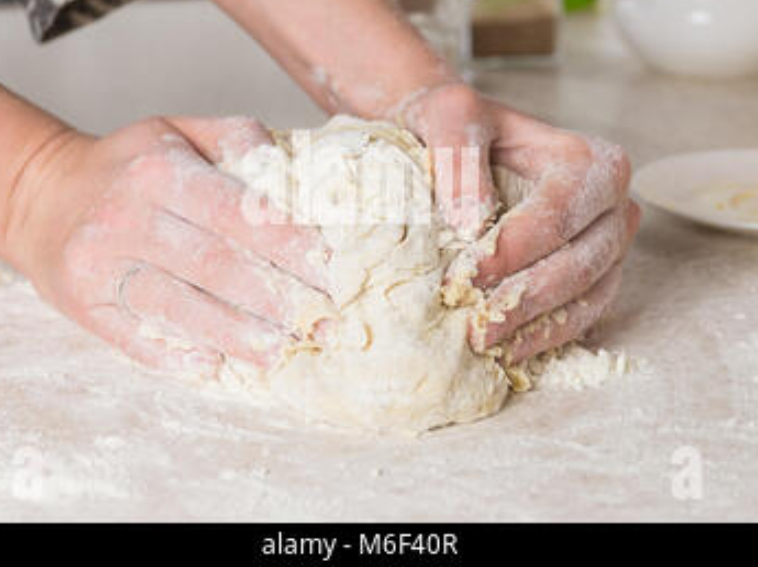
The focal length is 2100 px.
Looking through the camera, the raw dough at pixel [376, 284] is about 1183 mm away.
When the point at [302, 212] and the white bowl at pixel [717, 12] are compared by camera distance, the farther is the white bowl at pixel [717, 12].
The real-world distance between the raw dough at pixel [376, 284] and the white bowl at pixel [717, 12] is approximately 649 mm.
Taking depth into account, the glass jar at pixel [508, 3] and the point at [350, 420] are 741 mm apart.
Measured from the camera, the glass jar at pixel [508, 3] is 1839 mm away.
